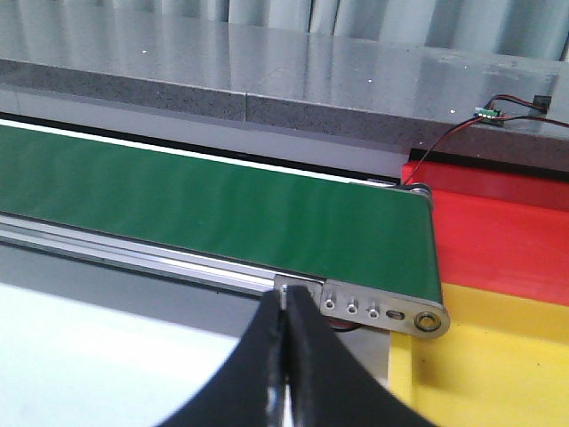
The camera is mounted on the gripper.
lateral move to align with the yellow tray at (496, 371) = right 15 centimeters
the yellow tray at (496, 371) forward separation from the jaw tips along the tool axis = 16 centimeters
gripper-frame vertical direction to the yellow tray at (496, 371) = down
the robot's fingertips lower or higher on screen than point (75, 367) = higher
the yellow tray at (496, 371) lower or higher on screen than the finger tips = lower
